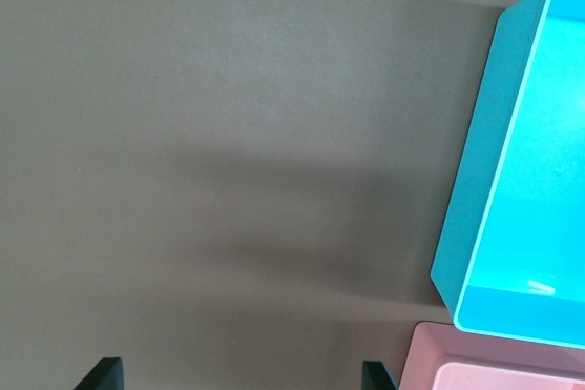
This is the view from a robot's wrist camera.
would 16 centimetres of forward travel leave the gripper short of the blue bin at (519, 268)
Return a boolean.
True
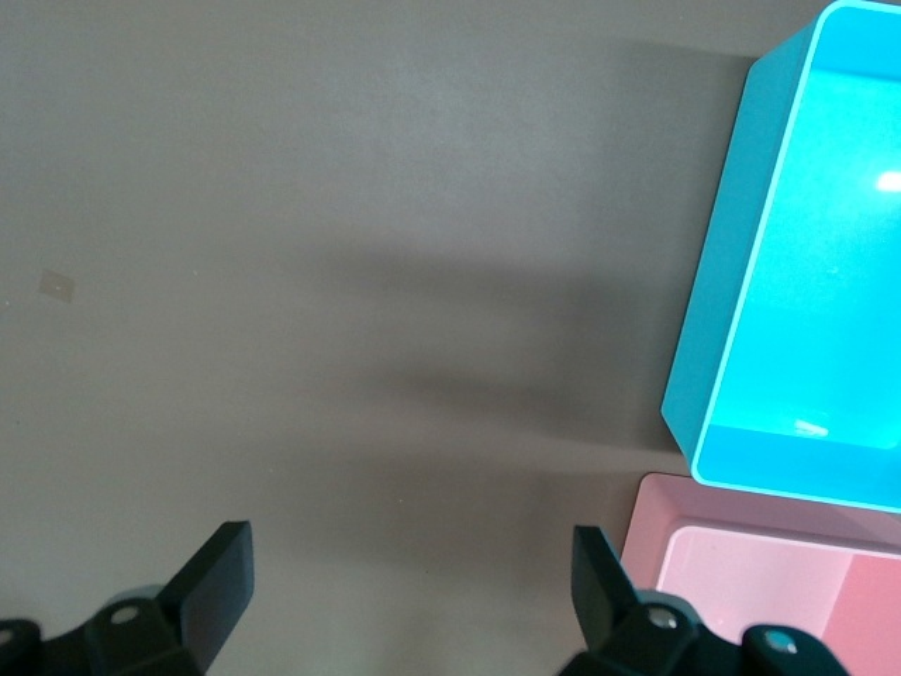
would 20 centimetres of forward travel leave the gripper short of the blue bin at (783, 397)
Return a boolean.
True
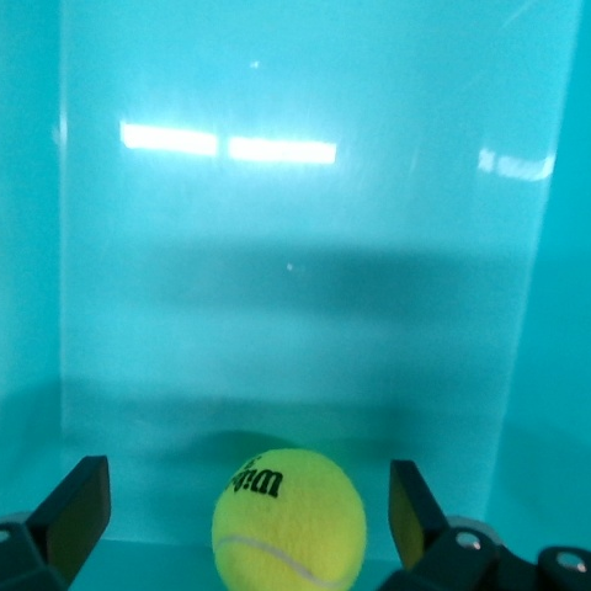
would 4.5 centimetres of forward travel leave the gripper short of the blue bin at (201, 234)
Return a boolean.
True
